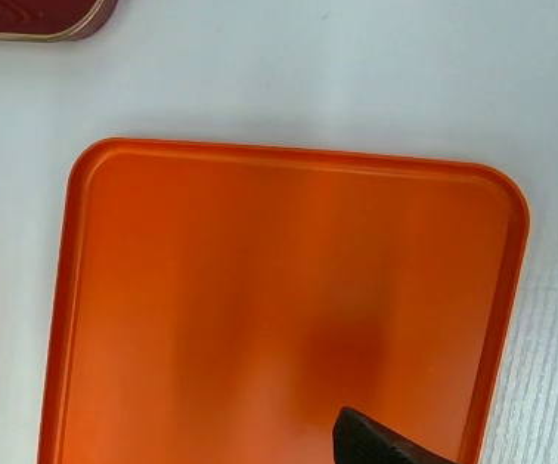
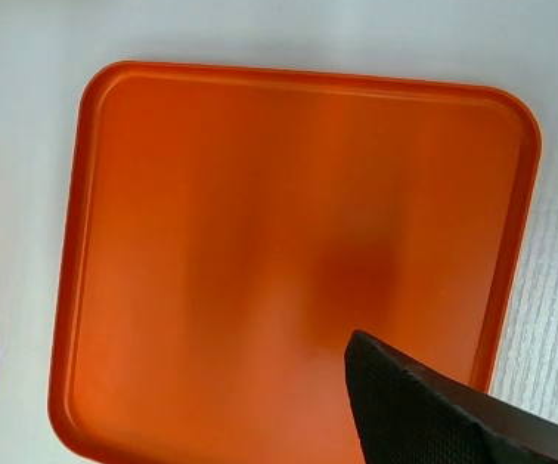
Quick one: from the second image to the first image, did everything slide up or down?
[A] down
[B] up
A
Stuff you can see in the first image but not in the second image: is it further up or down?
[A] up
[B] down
A
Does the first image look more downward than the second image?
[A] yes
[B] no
B
